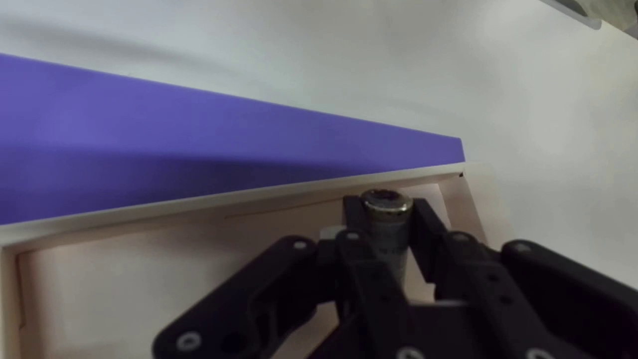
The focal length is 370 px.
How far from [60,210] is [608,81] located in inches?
26.57

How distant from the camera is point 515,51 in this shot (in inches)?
16.02

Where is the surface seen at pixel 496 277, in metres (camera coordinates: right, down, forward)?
(0.047, 0.026, 0.098)

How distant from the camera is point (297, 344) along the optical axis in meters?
0.18

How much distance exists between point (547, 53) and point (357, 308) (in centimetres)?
48.7

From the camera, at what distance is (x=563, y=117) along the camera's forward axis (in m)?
0.42

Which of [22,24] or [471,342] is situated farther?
[22,24]

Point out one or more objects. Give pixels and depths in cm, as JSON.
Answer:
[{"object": "vial", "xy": [387, 236], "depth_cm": 15.4}]

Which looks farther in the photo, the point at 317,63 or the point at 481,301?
the point at 317,63

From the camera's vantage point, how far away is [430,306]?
3.78 inches

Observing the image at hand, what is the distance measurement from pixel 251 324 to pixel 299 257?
0.095 ft

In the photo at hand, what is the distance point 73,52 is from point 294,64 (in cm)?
12.0

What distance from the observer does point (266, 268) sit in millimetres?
107

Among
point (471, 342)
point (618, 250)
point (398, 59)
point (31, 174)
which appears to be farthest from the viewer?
point (618, 250)

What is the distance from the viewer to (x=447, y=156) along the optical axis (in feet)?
0.94

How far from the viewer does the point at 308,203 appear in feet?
0.68

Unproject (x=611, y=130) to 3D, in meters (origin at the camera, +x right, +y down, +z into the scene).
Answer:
(0.388, -0.068, 0.490)

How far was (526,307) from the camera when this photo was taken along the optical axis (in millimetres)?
87
